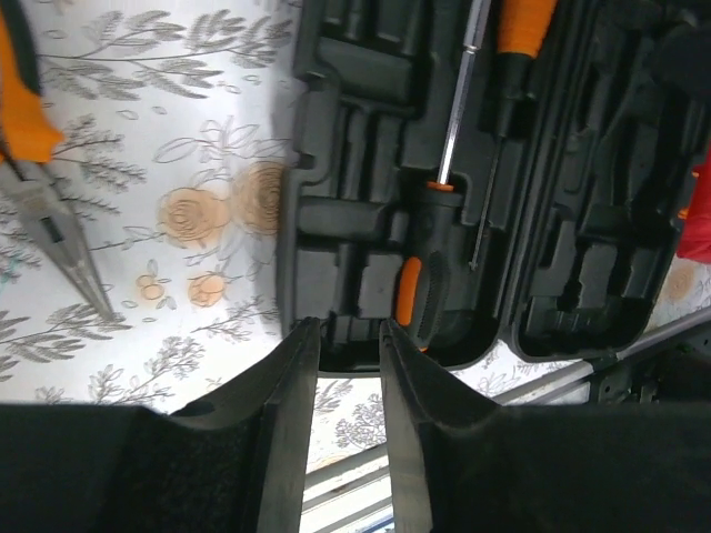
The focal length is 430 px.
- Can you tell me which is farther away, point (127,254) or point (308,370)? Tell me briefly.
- Point (127,254) lies farther out.
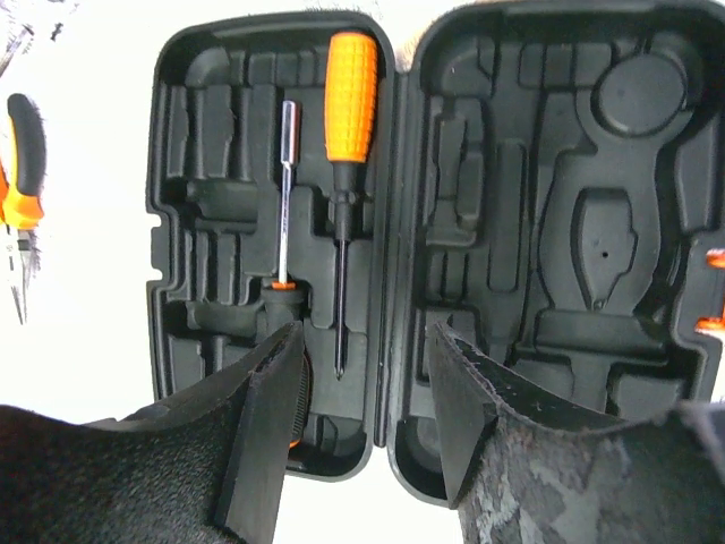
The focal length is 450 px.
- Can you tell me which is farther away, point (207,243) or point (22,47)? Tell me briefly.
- Point (22,47) lies farther out.
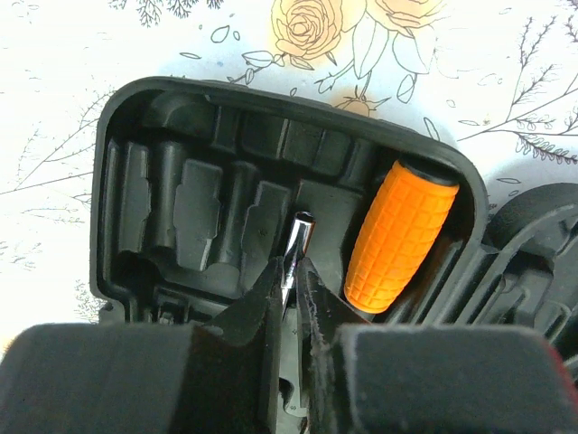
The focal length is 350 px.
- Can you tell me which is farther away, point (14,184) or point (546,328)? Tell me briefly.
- Point (14,184) lies farther out.
